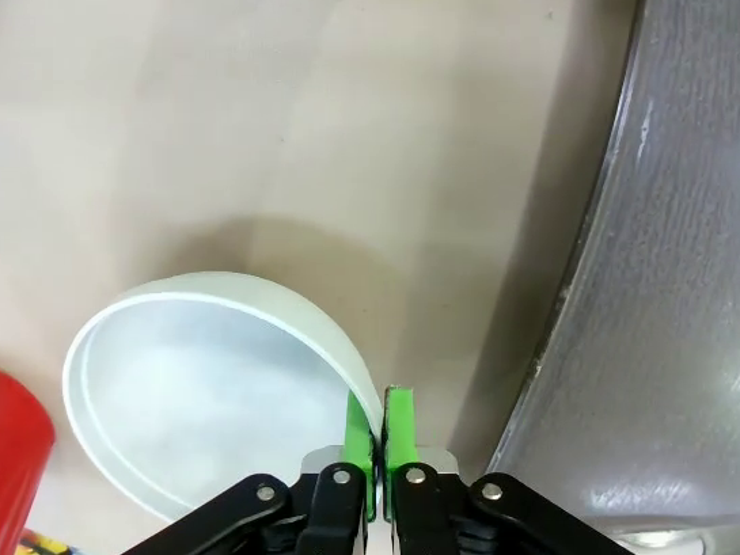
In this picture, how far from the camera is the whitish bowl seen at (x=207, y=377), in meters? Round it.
Maybe 0.17 meters.
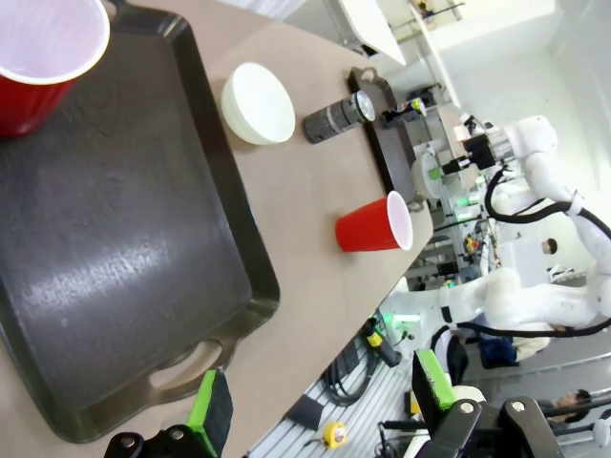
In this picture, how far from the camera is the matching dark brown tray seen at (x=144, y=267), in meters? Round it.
Maybe 0.29 meters.
